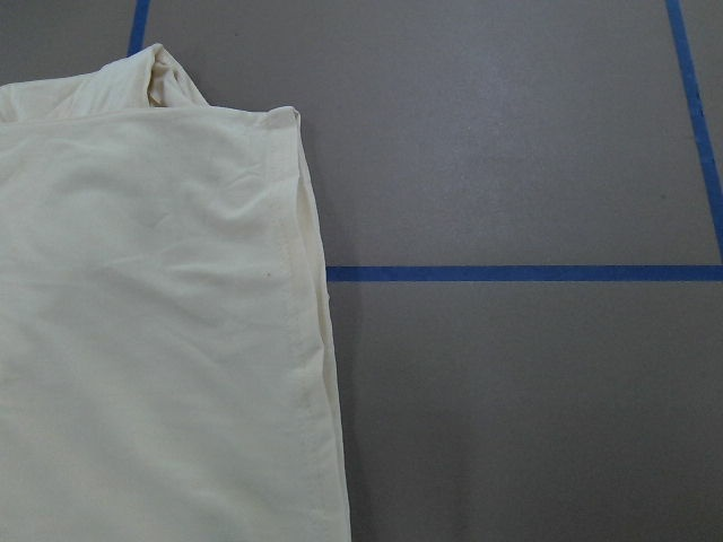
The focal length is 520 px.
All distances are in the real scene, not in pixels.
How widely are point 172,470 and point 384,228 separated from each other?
0.19 m

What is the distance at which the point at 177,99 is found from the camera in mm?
369

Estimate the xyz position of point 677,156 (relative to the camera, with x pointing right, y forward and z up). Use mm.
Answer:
(209, 347, 75)

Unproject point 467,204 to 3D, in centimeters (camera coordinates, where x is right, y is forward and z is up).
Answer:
(6.8, 33.9, 4.2)

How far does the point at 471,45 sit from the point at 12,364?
14.20 inches

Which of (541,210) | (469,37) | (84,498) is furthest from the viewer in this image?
(469,37)

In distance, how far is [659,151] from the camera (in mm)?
348

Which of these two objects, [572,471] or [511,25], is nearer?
[572,471]

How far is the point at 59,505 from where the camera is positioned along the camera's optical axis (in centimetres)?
28.0

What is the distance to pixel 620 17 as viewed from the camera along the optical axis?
1.257ft

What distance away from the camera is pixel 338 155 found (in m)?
0.35

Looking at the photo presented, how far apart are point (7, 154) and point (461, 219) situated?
0.31 metres

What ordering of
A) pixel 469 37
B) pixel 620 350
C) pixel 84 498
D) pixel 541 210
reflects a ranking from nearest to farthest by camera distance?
pixel 84 498 → pixel 620 350 → pixel 541 210 → pixel 469 37

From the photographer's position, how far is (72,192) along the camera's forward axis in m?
0.35

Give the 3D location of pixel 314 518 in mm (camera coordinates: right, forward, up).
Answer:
(-26, 280, -134)

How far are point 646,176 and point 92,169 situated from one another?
1.211ft

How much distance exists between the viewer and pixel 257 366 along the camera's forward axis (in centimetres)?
30.6

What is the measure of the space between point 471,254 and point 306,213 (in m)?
0.11

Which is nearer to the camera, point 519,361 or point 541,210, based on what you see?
point 519,361

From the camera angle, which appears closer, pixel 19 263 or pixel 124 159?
pixel 19 263

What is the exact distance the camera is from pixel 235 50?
0.38 meters

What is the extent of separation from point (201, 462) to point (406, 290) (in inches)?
6.01

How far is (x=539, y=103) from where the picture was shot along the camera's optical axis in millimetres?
362
